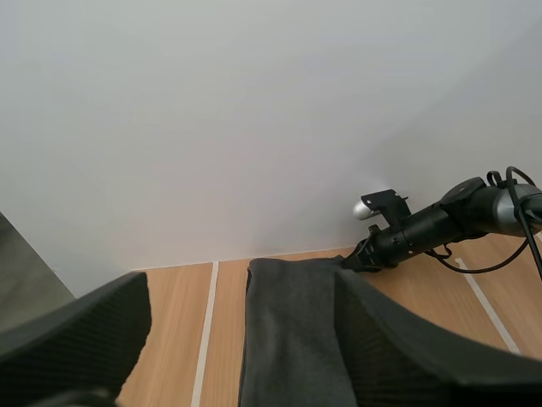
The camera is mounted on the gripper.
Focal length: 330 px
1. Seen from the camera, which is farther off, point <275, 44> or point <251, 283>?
Between point <251, 283> and point <275, 44>, the one that lies farther from the camera is point <251, 283>.
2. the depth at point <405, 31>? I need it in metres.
Point <405, 31> sits 0.407 m from the camera.
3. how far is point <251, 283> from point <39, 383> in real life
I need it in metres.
Point <39, 383> and point <251, 283> sit about 0.551 m from each other.
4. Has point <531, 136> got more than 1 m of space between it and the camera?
No
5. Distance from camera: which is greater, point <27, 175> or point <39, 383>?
Between point <27, 175> and point <39, 383>, the object deeper in the scene is point <27, 175>.
